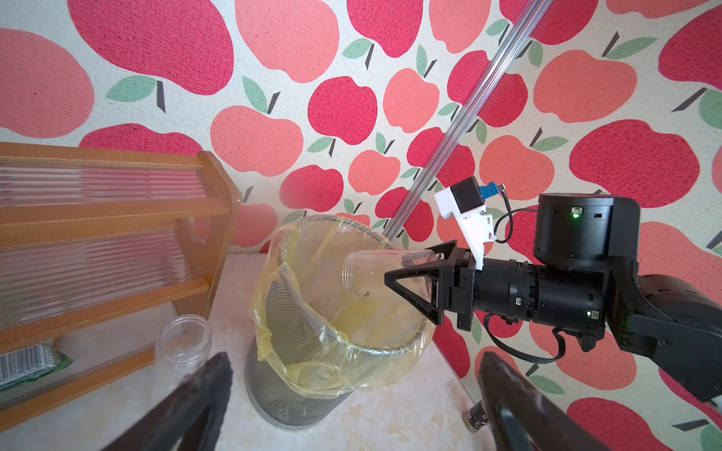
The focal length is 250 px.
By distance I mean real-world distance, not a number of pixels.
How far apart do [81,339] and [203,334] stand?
0.241 m

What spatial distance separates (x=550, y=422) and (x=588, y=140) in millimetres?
707

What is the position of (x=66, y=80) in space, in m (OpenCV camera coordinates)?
(-0.395, -0.179, 0.343)

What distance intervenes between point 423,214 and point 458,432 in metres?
0.553

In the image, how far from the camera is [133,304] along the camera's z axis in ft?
0.984

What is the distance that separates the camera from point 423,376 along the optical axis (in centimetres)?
62.5

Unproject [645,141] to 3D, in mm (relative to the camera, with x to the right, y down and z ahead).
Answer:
(562, -144, 489)

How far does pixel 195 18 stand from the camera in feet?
1.226

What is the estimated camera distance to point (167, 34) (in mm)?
367

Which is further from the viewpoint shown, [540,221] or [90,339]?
[90,339]

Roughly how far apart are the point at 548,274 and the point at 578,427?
215 millimetres

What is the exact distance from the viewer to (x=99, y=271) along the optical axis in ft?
1.025

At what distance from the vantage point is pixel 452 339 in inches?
29.92

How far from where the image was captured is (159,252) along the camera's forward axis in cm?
36.9

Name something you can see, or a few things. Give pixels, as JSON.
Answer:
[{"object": "green packet", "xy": [31, 363]}]

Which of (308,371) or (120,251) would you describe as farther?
(120,251)

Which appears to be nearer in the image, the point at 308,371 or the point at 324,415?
the point at 308,371

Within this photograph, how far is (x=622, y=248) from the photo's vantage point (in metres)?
0.198
